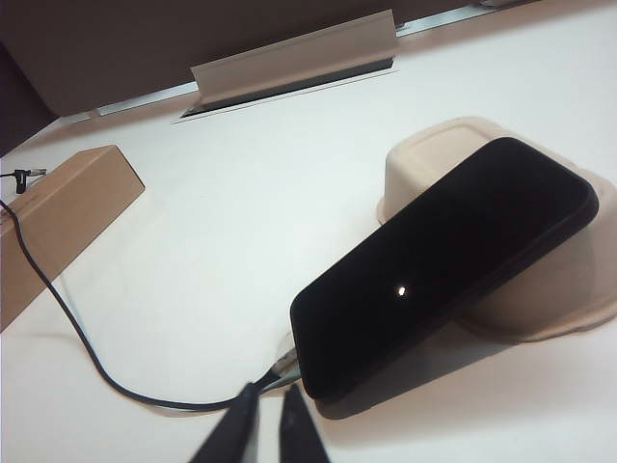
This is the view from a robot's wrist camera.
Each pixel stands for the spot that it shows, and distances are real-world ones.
* **dist the spot at (483, 441) to the spot at (190, 393):** 168 millimetres.
* **the spot at (10, 408) distance to camera:** 312 millimetres.
* **depth difference (the spot at (401, 86) farther than the spot at (190, 393)):** 283 millimetres.
* **deeper of the spot at (155, 332) and the spot at (483, 441):** The spot at (155, 332).
* **larger camera distance the spot at (254, 204) or the spot at (97, 324):** The spot at (254, 204).
